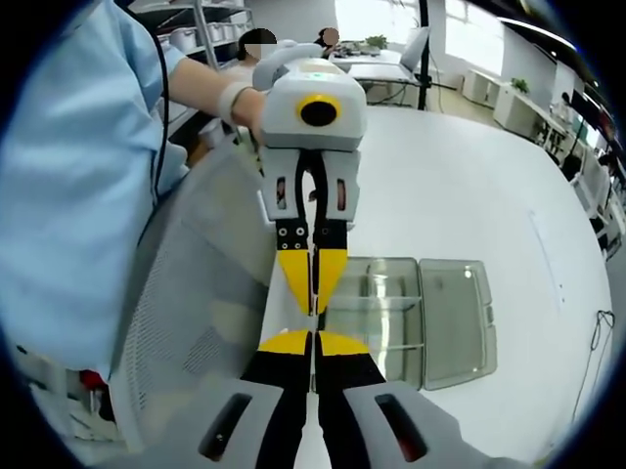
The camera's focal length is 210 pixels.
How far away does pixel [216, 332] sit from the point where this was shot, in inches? 9.5 inches
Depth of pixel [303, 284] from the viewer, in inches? 5.4 inches
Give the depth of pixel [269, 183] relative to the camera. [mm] 146 millimeters
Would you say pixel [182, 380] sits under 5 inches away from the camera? no
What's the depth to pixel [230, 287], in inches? 10.8 inches
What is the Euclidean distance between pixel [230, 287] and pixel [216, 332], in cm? 6.9 centimeters
